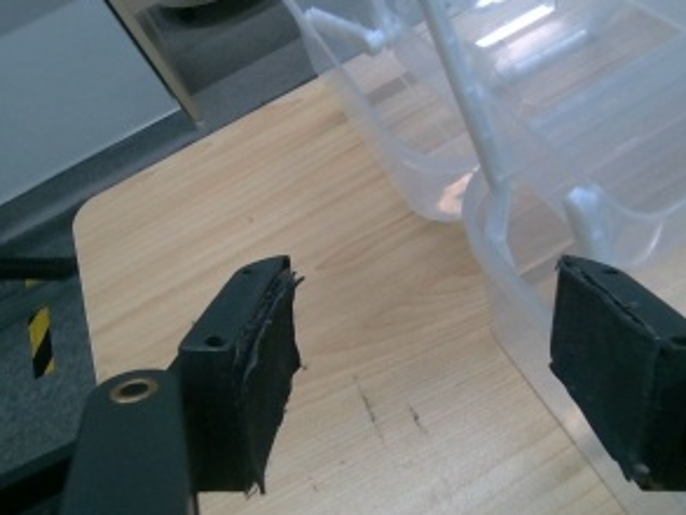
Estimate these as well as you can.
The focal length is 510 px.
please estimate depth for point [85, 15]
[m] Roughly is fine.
1.17 metres.

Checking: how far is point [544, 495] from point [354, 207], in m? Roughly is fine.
0.21 metres.

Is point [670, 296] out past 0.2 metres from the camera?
Yep.

